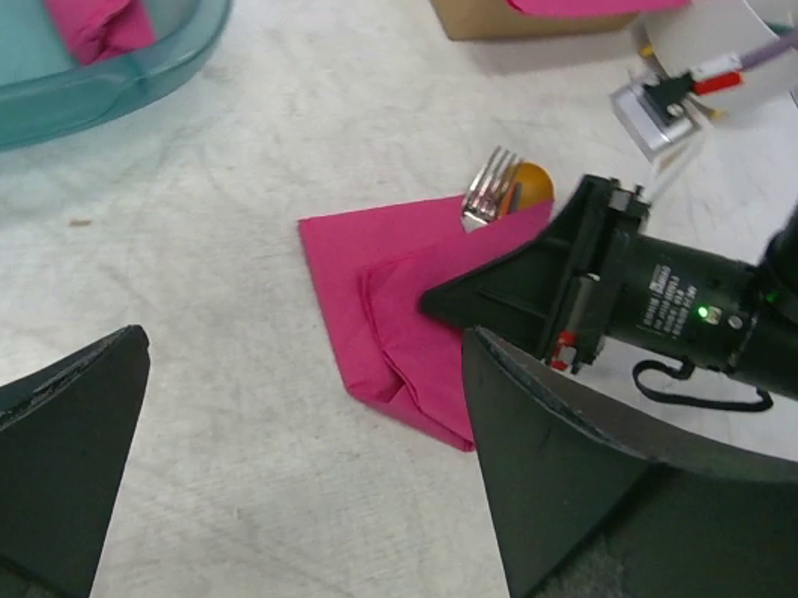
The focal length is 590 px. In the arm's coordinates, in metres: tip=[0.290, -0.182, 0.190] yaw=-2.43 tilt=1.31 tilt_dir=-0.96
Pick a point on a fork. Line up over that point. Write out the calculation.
Fork: at (487, 193)
Spot straight below the gripper: (196, 430)
Offset right in the picture: about 0.186 m
Offset up in the picture: about 0.173 m
Picture right, in the arm's axes = (cos(yaw), sin(yaw)) = (cos(-2.43), sin(-2.43)) = (-0.757, -0.653)
Picture up, in the arm's axes = (-sin(yaw), cos(yaw)) = (0.653, -0.757)
Move = offset right * picture right + offset up * picture up = 0.186 * (-0.757, -0.653) + 0.173 * (0.653, -0.757) = (-0.028, -0.252) m
New position = tip + move = (0.290, -0.182) + (-0.028, -0.252) = (0.262, -0.434) m
Length of the move = sqrt((-0.028)^2 + (-0.252)^2) = 0.254 m
Already lined up (within 0.02 m)? 0.254 >= 0.02, so no
